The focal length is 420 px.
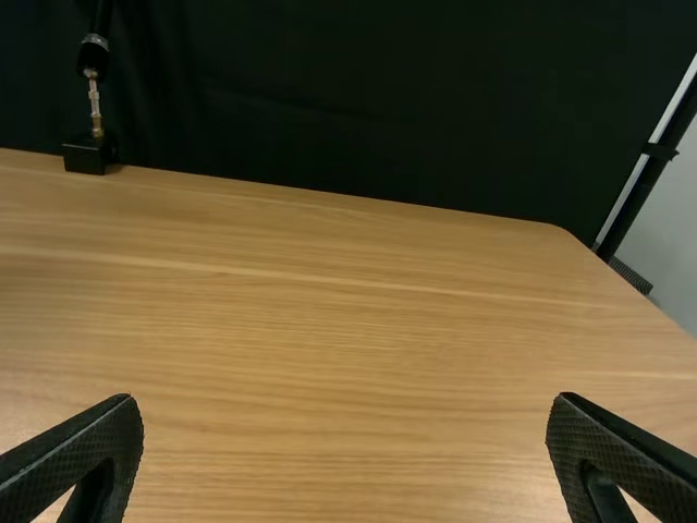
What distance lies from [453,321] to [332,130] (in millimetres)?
412

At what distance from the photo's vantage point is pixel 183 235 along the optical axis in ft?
1.462

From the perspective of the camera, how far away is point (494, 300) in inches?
17.85

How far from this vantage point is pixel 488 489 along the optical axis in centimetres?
25.9

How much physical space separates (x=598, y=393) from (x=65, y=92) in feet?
2.526

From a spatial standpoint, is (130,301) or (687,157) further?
(687,157)

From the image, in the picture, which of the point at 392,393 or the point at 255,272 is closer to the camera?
the point at 392,393

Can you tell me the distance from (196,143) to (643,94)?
744mm

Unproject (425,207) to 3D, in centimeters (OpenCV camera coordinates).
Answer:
(12.6, -8.5, 64.0)

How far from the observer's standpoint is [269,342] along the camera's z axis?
0.335m

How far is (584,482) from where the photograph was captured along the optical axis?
3.20 inches

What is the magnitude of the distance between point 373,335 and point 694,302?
1.785 meters

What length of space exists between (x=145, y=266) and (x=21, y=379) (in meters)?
0.144

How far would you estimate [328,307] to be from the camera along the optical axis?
38.7 centimetres

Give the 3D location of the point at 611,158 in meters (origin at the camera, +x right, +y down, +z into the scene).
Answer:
(0.485, -0.189, 0.752)

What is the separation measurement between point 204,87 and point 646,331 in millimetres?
669

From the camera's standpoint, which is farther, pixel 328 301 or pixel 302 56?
pixel 302 56

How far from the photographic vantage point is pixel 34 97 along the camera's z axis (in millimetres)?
617

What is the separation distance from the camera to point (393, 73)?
650 millimetres

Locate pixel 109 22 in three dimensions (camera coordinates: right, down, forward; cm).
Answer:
(-29.9, -31.1, 53.8)

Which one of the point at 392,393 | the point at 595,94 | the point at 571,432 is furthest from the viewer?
the point at 595,94

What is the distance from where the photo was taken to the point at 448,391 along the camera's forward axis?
0.325 meters

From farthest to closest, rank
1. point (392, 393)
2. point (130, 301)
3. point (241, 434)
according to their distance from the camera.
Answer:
point (130, 301)
point (392, 393)
point (241, 434)
